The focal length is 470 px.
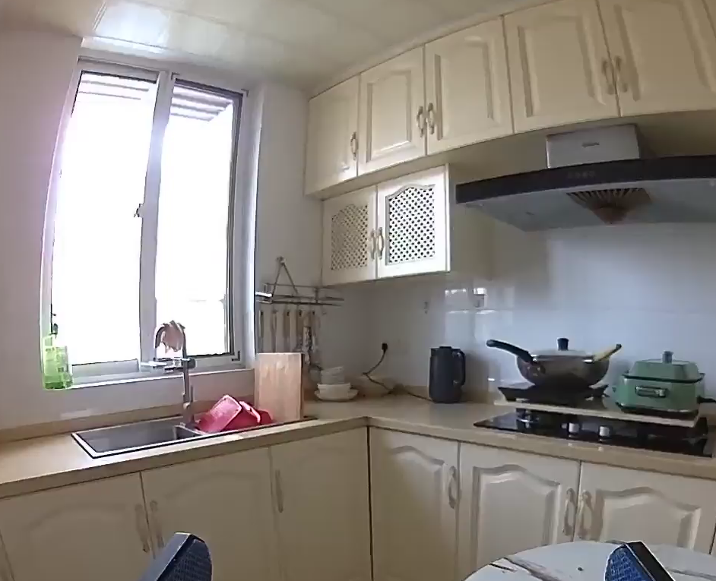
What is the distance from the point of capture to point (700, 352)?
1.36 metres

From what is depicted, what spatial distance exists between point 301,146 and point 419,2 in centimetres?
97.1

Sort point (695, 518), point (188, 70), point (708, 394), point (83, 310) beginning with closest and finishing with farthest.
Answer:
point (695, 518) < point (708, 394) < point (83, 310) < point (188, 70)

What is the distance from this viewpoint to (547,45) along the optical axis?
1.46m

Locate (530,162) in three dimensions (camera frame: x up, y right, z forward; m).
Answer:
(0.514, 0.634, 1.720)

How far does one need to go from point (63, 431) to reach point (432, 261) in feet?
4.99

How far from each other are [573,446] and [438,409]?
71.9cm

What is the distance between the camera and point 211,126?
2.22m

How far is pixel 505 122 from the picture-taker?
156.5 centimetres

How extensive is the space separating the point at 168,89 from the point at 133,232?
2.409 feet

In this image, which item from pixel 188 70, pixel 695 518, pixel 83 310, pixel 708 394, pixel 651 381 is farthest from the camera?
pixel 188 70

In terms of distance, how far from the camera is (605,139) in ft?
4.33

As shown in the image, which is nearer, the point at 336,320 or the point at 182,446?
the point at 182,446

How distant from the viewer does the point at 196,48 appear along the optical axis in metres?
1.96

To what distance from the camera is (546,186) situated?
4.494ft

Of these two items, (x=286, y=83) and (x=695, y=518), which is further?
(x=286, y=83)

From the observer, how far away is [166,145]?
203.6 centimetres

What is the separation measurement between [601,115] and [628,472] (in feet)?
3.46

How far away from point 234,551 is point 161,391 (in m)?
0.69

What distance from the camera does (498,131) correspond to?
62.42 inches

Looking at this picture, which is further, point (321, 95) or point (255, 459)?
point (321, 95)

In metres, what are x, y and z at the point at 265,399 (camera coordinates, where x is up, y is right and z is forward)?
(-0.400, -0.353, 1.771)

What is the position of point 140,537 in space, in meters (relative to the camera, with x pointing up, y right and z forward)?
(-0.611, -0.598, 1.061)
